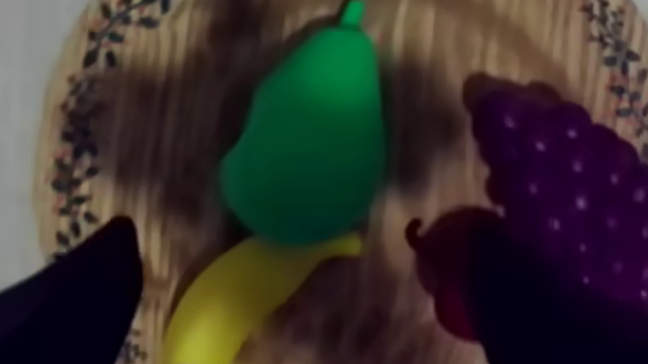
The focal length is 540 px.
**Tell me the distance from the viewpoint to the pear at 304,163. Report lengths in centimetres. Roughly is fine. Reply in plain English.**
From the lens, the pear at 304,163 is about 18 cm away.

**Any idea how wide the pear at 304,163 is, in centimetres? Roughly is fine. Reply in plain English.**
The pear at 304,163 is approximately 5 cm in width.

